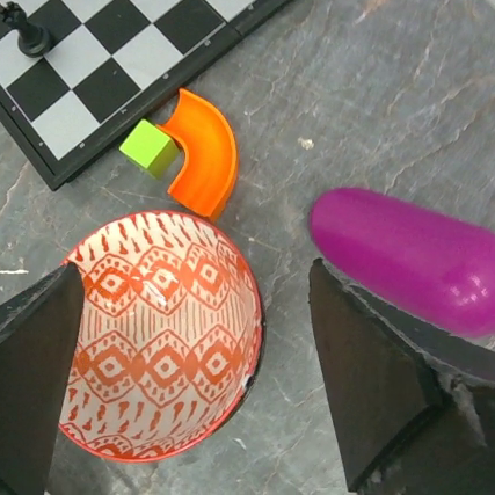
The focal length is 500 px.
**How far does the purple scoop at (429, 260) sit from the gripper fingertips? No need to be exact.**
It measures 16 centimetres.

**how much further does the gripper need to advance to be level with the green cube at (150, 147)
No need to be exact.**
Looks like 15 centimetres.

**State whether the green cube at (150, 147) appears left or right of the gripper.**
Left, no doubt.

